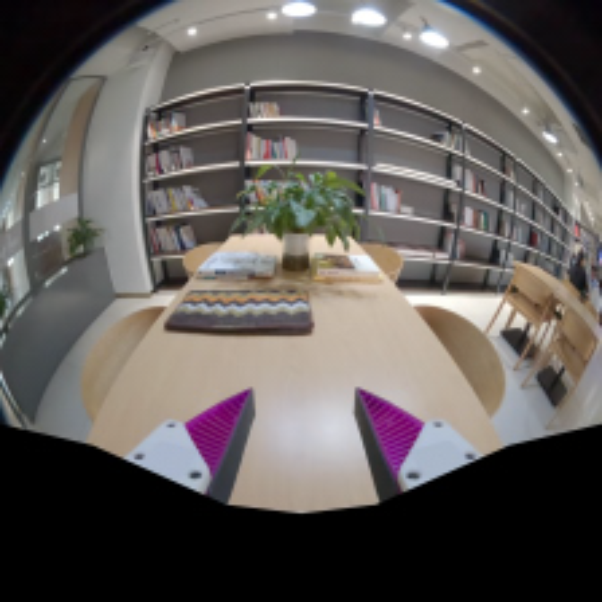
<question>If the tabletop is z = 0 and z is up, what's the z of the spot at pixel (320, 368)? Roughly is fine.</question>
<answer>about 0 centimetres</answer>
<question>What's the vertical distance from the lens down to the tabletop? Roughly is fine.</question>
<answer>about 30 centimetres</answer>
